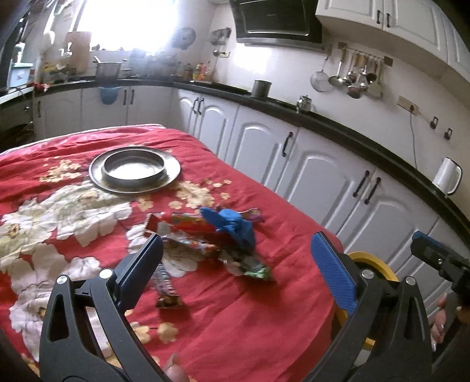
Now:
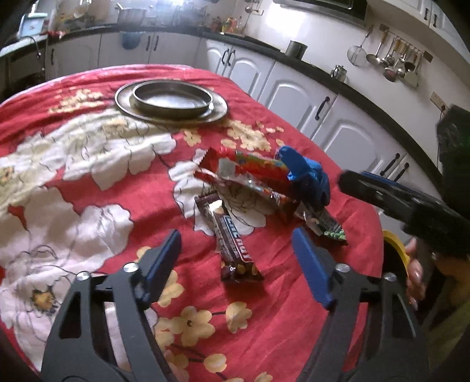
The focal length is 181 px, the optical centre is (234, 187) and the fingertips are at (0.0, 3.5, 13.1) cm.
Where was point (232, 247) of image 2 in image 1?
[161, 285]
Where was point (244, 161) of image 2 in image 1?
[178, 222]
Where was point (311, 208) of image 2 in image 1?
[234, 253]
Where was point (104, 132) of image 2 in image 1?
[81, 203]
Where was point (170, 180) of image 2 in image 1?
[127, 240]
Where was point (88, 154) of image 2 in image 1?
[72, 221]
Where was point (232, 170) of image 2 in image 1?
[168, 230]
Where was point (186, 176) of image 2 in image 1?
[137, 236]
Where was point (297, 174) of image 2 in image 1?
[218, 228]
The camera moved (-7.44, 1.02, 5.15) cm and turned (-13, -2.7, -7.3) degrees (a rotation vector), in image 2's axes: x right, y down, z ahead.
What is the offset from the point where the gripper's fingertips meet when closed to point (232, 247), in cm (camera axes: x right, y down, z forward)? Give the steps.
Same point in image 1: (161, 285)
Lens distortion: too large to triangulate
Depth by eye ≈ 12.3 cm
Right of the camera = (x − centre x) × depth / focal length = (232 − 234) × 12.3 / 181 = -0.1 cm
Down from the camera = (y − centre y) × depth / focal length = (247 − 187) × 12.3 / 181 = 4.1 cm
Offset = (right, down, depth) − fingertips = (-0.1, 4.1, 12.3) − (0.0, 3.5, 13.1) = (-0.1, 0.6, -0.8) cm
Would the fingertips close on that exact spot? yes
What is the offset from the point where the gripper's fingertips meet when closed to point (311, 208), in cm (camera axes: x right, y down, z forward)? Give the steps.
Same point in image 1: (234, 253)
Lens distortion: too large to triangulate
Depth by eye ≈ 17.1 cm
Right of the camera ≈ 7.8 cm
Down from the camera ≈ 2.2 cm
Offset = (right, down, depth) − fingertips = (7.8, 2.2, 17.1) − (0.0, 3.5, 13.1) = (7.8, -1.3, 4.0) cm
Would the fingertips close on that exact spot? no
